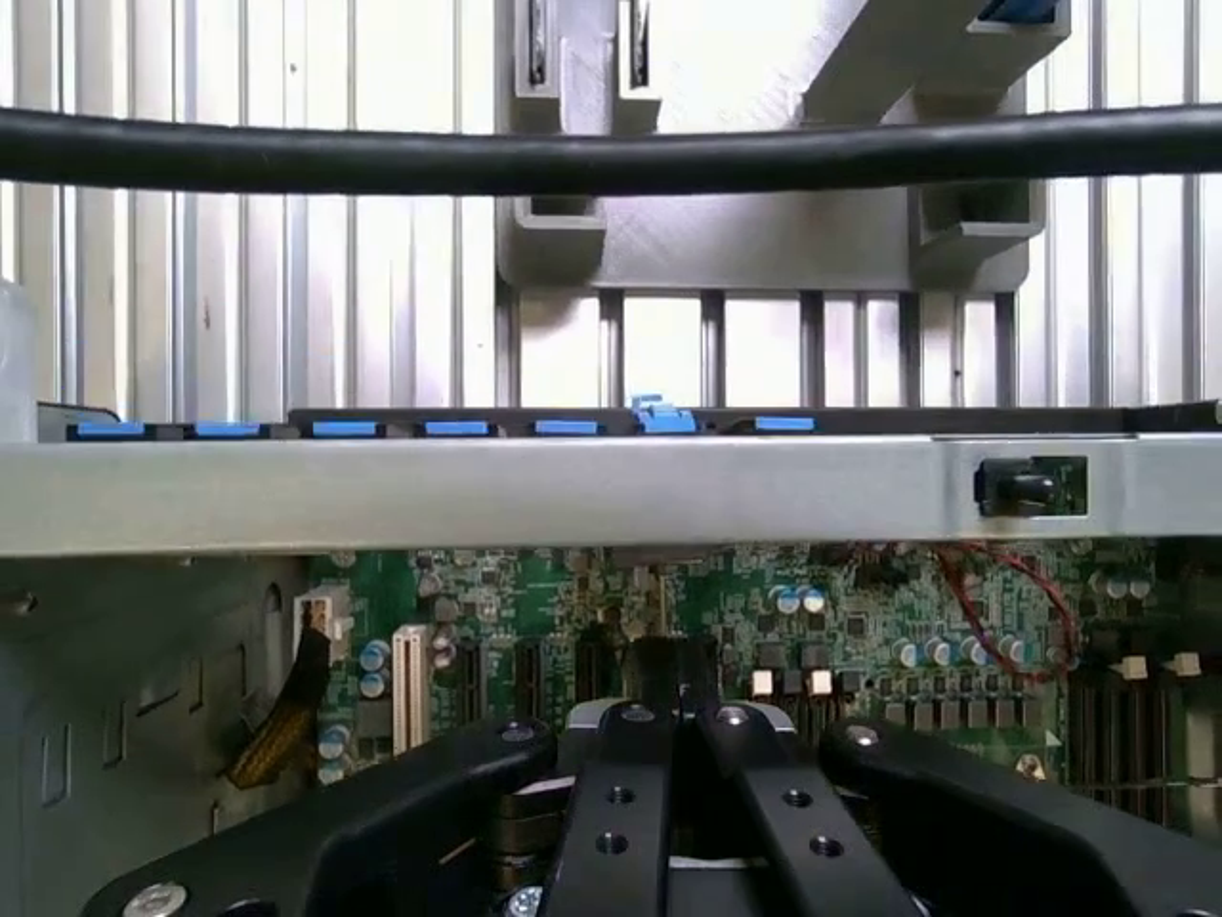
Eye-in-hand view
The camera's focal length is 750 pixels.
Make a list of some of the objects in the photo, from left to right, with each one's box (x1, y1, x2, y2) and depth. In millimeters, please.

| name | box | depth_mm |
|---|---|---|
| gray metal bracket | [0, 434, 1222, 556] | 112 |
| green circuit board | [313, 541, 1169, 781] | 273 |
| red wire | [936, 543, 1077, 684] | 272 |

